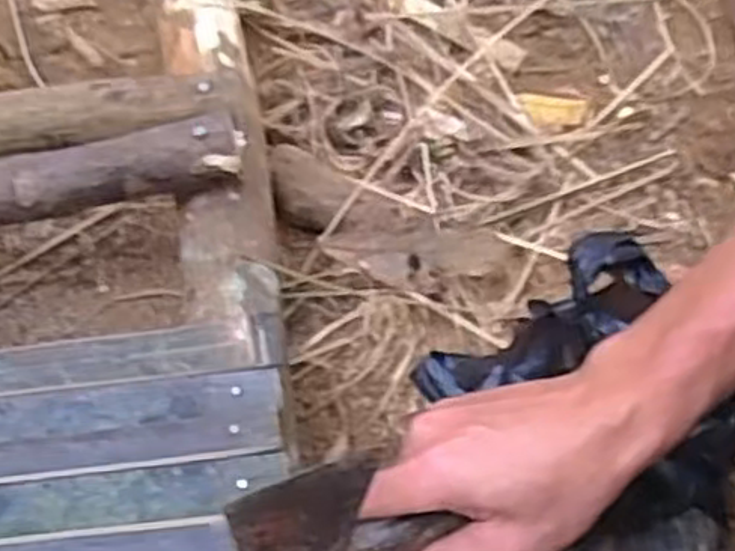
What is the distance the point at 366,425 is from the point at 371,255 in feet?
0.416

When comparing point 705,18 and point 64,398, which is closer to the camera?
point 64,398

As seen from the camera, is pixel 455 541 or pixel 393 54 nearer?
pixel 455 541

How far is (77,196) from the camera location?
643mm

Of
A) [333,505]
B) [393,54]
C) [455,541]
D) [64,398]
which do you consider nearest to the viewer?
[333,505]

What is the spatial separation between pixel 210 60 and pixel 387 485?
1.370 feet

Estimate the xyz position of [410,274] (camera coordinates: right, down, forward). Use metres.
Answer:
(0.030, 0.000, 0.733)

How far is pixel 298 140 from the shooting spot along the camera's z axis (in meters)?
0.835

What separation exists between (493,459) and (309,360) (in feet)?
1.001

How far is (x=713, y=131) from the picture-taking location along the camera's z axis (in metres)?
0.858

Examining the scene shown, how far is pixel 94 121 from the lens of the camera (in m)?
0.662

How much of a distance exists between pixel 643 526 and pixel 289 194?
0.362 m

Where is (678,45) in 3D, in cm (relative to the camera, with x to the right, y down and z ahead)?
(26.6, -19.7, 90.9)

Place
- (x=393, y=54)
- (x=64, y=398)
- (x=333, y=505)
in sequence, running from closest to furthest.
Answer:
1. (x=333, y=505)
2. (x=64, y=398)
3. (x=393, y=54)

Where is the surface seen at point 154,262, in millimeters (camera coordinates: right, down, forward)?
(-171, -10, 779)

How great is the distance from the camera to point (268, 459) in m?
0.566

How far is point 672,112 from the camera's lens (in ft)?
2.851

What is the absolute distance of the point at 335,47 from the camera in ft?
2.867

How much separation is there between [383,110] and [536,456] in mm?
485

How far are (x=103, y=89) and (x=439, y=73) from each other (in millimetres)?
315

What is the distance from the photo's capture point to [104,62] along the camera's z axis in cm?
92.1

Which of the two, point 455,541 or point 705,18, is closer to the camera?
point 455,541

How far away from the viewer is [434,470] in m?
0.432
